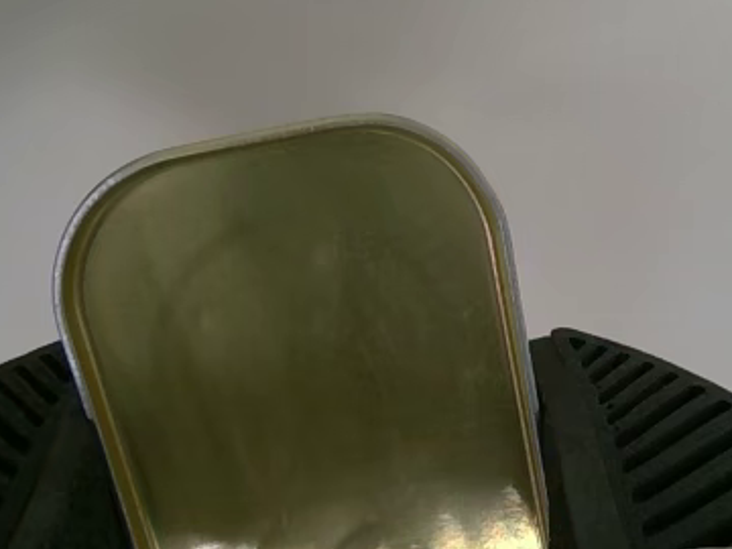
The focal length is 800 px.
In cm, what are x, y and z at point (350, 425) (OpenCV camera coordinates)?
(-0.2, 1.9, 9.7)

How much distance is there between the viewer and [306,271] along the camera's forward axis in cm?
9.6

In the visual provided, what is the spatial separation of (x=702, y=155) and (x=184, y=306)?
0.19 m

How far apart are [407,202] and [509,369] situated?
0.94 inches

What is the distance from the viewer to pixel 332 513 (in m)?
0.10

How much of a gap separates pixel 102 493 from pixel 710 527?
0.221 feet

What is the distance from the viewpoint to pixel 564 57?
0.23m

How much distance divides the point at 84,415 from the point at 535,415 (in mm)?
56

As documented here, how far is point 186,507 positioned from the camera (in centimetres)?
9.7

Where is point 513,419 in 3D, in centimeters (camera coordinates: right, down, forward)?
(1.8, 1.8, 9.8)

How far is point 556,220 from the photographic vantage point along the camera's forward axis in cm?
23.4

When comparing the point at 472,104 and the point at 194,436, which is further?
the point at 472,104

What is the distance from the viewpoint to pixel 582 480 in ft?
0.28

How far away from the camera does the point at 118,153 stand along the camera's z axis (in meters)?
0.23

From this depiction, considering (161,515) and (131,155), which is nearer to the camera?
(161,515)

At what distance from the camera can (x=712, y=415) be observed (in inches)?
3.57

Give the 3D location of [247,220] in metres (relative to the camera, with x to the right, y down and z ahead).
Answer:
(-0.014, -0.006, 0.096)

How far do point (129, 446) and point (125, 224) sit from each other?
0.087 feet

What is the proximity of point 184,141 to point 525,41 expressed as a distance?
0.336 ft

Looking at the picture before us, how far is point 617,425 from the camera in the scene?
0.306ft

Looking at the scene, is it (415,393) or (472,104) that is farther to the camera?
(472,104)
